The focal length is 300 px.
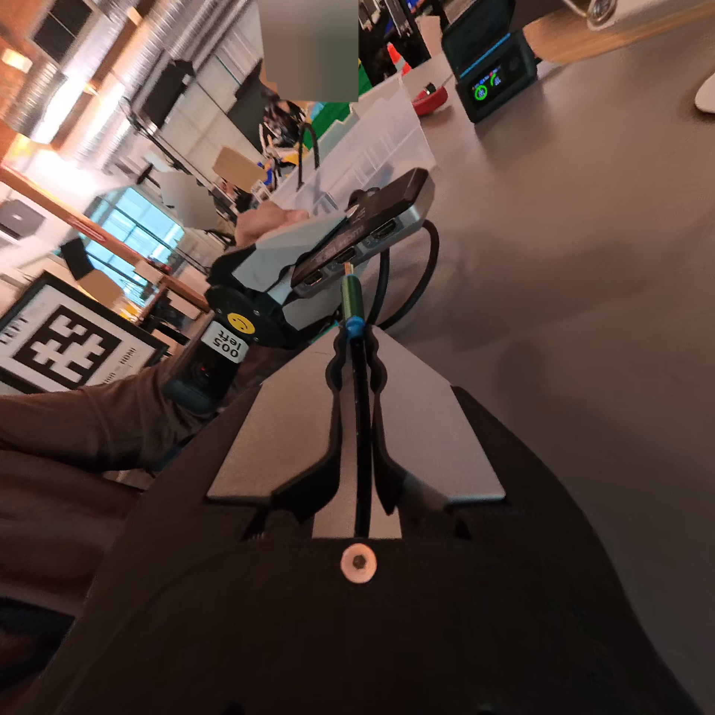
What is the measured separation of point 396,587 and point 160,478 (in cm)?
5.5

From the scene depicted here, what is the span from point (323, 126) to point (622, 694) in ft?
4.242

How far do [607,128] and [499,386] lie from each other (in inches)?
8.57

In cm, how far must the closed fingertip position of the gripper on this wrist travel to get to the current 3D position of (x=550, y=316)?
11.1

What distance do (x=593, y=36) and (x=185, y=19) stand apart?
7.311 metres

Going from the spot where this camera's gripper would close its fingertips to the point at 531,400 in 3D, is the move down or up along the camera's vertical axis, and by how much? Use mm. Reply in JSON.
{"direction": "down", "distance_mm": 36}

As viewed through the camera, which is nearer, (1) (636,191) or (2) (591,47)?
(2) (591,47)

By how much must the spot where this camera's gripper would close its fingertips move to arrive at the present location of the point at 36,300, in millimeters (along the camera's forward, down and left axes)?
(525, -114, 725)

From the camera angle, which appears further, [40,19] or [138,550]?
[40,19]

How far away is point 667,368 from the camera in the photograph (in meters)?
0.123

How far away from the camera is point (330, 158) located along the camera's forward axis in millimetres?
343

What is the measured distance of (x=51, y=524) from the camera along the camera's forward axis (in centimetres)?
29.4

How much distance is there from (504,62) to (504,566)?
18.34 inches

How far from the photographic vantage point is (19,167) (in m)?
4.112

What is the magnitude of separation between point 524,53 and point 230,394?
1.657 ft

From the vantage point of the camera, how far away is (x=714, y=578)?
89 millimetres

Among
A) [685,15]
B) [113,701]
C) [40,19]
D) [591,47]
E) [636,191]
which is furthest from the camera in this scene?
[40,19]

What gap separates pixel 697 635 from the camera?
86 millimetres

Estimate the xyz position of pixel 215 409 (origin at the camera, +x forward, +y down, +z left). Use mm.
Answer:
(233, 40, 110)

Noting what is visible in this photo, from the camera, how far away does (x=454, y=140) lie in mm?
392

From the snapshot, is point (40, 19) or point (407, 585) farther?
point (40, 19)

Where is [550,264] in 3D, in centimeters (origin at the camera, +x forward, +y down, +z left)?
(18.8, -5.8, -12.1)

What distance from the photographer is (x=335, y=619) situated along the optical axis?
0.044 meters

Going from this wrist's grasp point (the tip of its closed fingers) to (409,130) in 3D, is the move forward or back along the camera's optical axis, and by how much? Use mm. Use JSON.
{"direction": "forward", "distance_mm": 201}

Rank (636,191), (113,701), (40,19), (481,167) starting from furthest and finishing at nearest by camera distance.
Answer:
(40,19) → (481,167) → (636,191) → (113,701)

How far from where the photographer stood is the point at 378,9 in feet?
10.261

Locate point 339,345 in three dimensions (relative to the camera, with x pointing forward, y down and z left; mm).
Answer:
(118, -5, 7)
